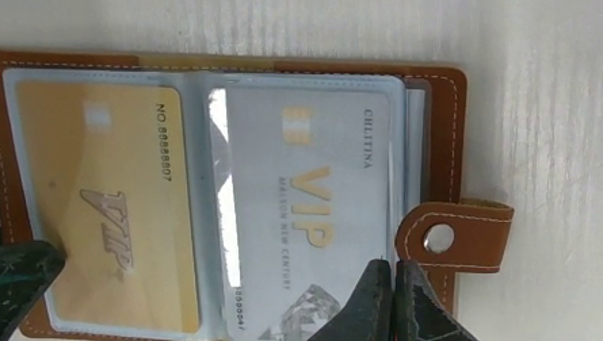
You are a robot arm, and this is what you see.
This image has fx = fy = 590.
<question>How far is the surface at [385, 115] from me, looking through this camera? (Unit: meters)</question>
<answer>0.172 m.</answer>
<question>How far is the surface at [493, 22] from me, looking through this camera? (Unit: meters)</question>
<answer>0.168 m.</answer>
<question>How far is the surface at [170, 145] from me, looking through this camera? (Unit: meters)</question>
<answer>0.190 m.</answer>
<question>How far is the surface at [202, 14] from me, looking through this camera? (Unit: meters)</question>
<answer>0.189 m.</answer>
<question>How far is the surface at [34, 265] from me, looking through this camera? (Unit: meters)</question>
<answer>0.201 m.</answer>
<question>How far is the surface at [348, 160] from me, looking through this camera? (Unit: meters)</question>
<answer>0.178 m.</answer>
